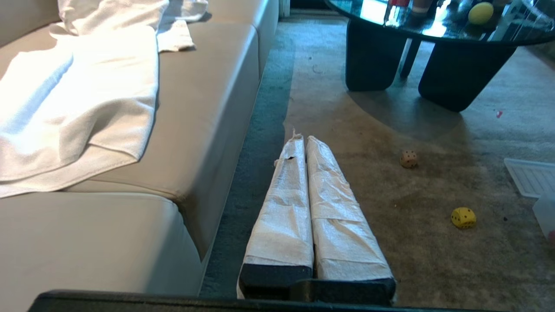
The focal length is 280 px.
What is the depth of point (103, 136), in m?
0.498
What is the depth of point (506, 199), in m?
0.957
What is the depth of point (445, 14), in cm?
100.8
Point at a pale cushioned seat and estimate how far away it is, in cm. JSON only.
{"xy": [87, 242], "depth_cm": 37.4}
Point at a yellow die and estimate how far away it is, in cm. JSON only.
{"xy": [463, 217], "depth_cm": 85.6}
